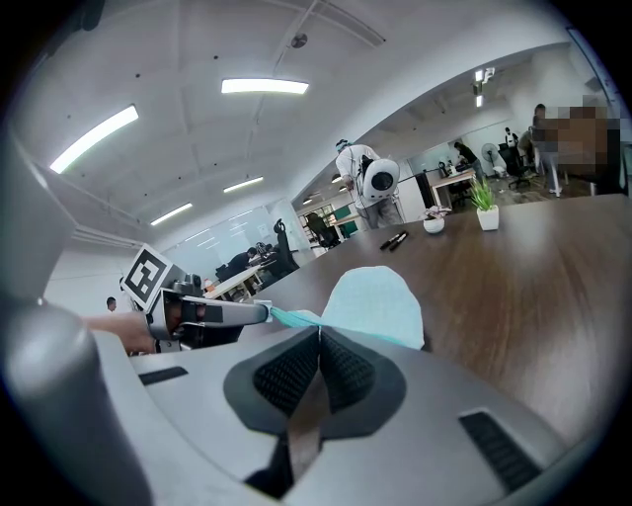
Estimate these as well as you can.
Prompt: quick check: the point at <237, 144> or the point at <312, 209> closer to cam? Format: JSON
Response: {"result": "point at <237, 144>"}

Prompt: quick check: the point at <355, 141> or the point at <209, 220> closer to cam? Format: JSON
Response: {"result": "point at <355, 141>"}

Prompt: quick check: the point at <214, 190> or the point at <322, 128> closer to cam? Format: JSON
Response: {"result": "point at <322, 128>"}

Prompt: What's the camera depth reading for the point at <188, 303>, in metres? Format: JSON
Response: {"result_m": 0.14}

Prompt: how far between the point at <188, 303> and the point at <237, 144>
Answer in metres. Format: JSON
Response: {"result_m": 4.55}

